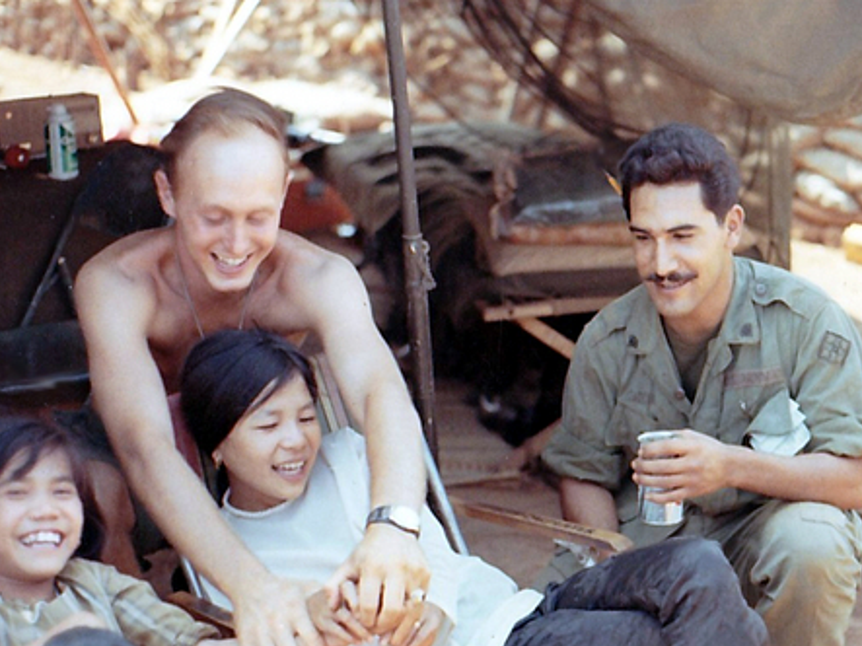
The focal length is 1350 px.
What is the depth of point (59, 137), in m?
5.33
